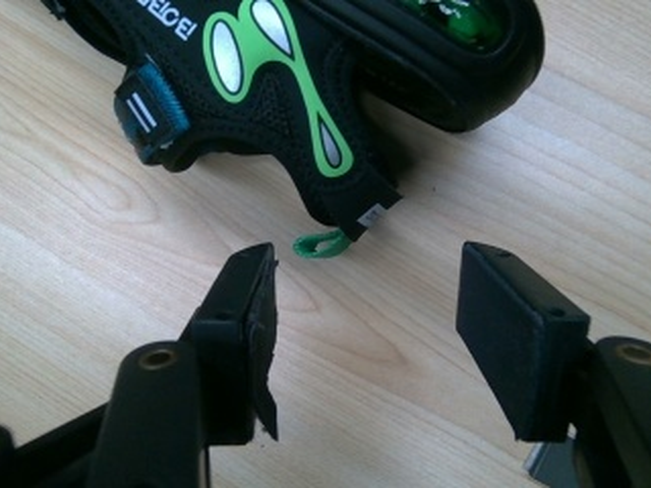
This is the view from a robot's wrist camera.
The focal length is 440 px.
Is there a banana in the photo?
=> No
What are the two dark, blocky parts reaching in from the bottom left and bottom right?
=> They are the jaws of a gripper.
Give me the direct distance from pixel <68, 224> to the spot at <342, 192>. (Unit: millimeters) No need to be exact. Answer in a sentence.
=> Between pixel <68, 224> and the spot at <342, 192>, the distance is 127 mm.
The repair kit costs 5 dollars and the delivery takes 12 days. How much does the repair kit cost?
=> 5 dollars
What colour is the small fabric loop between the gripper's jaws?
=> Green
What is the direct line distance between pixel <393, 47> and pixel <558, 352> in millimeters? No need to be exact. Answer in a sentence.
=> A string stretched from pixel <393, 47> to pixel <558, 352> would measure 84 mm.
